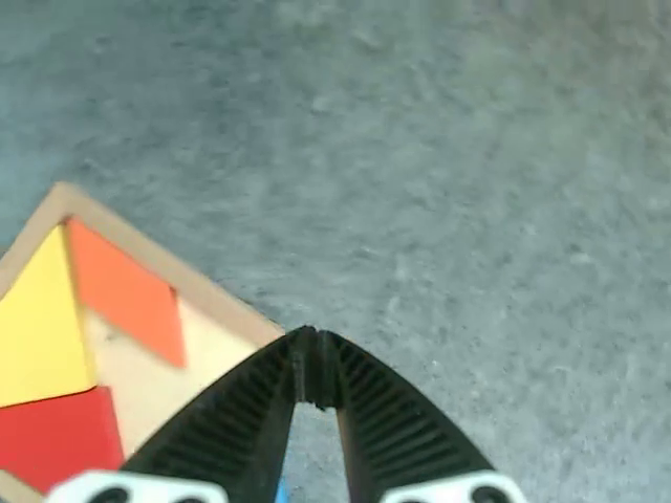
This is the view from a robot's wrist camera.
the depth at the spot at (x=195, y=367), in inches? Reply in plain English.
Estimated at 8.1 inches.

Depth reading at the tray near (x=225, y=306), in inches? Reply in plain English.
Roughly 7.9 inches from the viewpoint.

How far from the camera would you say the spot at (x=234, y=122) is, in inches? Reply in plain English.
Looks like 8.1 inches.

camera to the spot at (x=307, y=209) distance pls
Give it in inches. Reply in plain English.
About 8.3 inches.

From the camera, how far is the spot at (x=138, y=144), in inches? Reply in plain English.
The spot at (x=138, y=144) sits about 8.0 inches away.

